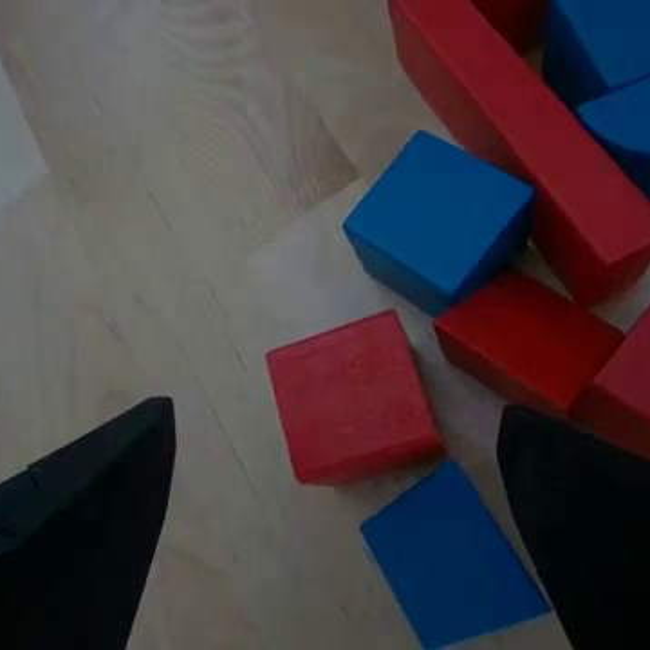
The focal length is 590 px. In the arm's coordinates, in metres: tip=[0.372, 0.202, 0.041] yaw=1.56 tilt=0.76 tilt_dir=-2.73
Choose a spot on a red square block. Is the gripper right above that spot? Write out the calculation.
Red square block: pixel (352, 392)
Going straight down, the gripper lands at: (351, 434)
Gap right in the picture ≈ 0.000 m
Gap up in the picture ≈ 0.009 m
Picture right, in the arm's axes = (cos(yaw), sin(yaw)) = (cos(1.56), sin(1.56)) = (0.011, 1.000)
Picture up, in the arm's axes = (-sin(yaw), cos(yaw)) = (-1.000, 0.011)
Move = gap right × picture right + gap up × picture up = 0.000 × (0.011, 1.000) + 0.009 × (-1.000, 0.011) = (-0.009, 0.000) m
Target = tip + move = (0.372, 0.202) + (-0.009, 0.000) = (0.363, 0.202) m
Length of the move = √((-0.009)² + 0.000²) = 0.009 m
Lined up (within 0.02 m)? 0.009 < 0.02, so yes
